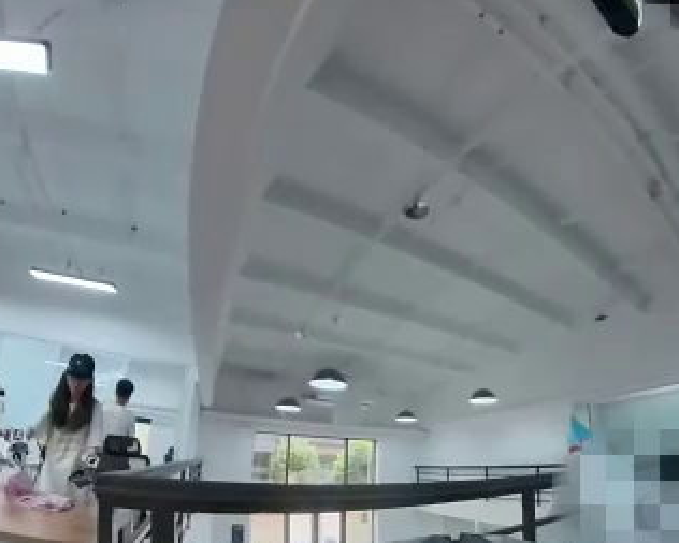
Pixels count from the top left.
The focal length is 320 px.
> Which one's further back, the spot at pixel (164, 288) or the spot at pixel (572, 254)?
spot at pixel (164, 288)
> the camera and the spot at pixel (314, 159) less than 200 cm apart?
No
> From the camera, how far is the spot at pixel (392, 136), in cm?
305
> please estimate depth for the spot at pixel (405, 374)
(in cm)
764
> I need to know: is the spot at pixel (439, 275) over 260 cm from the camera?
Yes
> From the camera, how far is the spot at pixel (415, 78), in cm?
250
> Distance, the spot at pixel (439, 275) to the spot at pixel (164, 288), in cm?
440
